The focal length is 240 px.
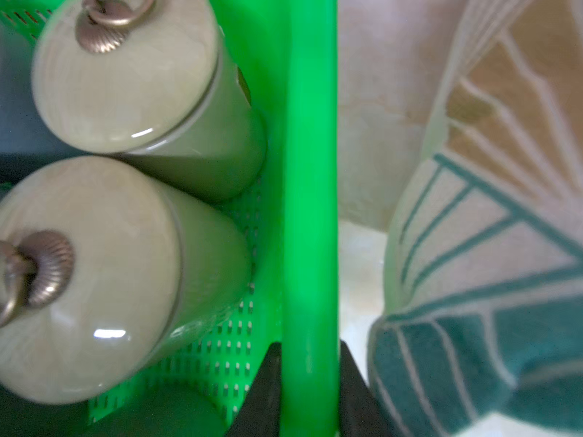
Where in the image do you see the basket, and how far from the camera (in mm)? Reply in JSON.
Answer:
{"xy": [310, 181], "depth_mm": 74}

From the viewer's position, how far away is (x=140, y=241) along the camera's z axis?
3.18 inches

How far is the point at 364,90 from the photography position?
0.581 ft

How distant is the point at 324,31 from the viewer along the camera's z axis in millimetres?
83

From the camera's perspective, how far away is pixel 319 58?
0.082 m

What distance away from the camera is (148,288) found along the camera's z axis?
0.258ft

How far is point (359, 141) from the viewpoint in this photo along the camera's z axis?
17.2 cm

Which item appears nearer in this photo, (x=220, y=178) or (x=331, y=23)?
(x=331, y=23)

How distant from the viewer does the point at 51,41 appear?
9.7 cm

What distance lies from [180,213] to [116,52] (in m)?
0.059

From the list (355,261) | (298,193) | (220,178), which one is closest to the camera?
(298,193)

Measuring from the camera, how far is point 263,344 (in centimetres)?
15.0

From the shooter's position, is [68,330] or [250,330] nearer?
[68,330]

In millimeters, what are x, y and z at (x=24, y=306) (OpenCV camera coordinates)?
(-75, 23, 74)

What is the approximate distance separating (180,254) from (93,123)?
5.5cm

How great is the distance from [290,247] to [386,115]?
0.144 meters

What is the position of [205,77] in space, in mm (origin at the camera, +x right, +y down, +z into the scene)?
(-31, -48, 90)
